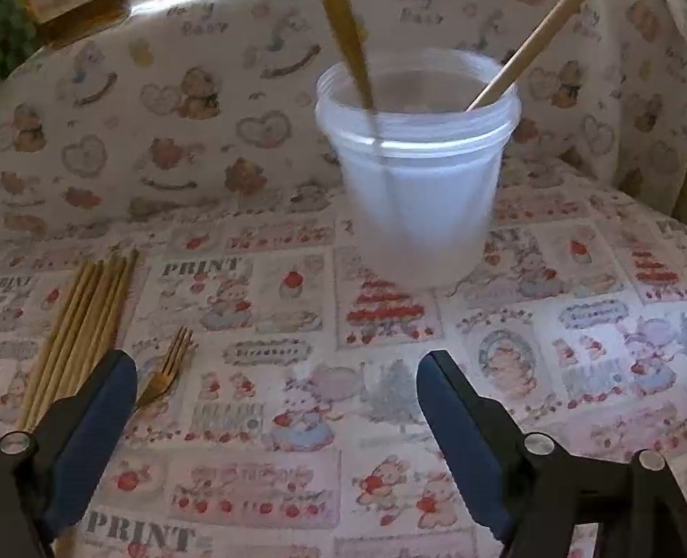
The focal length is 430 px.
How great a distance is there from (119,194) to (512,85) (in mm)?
274

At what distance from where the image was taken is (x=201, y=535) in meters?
0.149

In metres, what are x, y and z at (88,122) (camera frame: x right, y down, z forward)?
(-0.173, -0.106, 0.244)

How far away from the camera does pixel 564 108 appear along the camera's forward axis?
0.914ft

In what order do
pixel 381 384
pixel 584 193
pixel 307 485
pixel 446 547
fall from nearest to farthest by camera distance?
pixel 446 547, pixel 307 485, pixel 381 384, pixel 584 193

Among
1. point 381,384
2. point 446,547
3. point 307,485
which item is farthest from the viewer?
point 381,384

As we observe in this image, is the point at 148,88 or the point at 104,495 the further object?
the point at 148,88

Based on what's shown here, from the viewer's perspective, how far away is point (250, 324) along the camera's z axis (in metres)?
0.228

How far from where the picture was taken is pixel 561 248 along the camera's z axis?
241mm

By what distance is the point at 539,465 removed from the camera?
0.073 m

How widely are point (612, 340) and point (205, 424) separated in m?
0.207

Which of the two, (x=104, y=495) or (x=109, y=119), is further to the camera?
(x=109, y=119)

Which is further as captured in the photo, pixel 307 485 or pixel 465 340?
pixel 465 340

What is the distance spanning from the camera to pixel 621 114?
258mm

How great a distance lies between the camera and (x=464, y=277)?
0.235 metres

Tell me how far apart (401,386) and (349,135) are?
113mm

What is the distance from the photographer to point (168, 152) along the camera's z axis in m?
0.272

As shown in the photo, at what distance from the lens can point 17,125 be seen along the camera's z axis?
229mm

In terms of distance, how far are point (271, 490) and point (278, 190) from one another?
0.700 ft

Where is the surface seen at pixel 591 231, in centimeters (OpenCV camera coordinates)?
(16.4, -2.6, 24.7)

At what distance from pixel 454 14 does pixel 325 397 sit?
231 mm

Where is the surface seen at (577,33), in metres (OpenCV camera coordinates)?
(0.173, -0.163, 0.234)

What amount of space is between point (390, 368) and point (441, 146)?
103mm
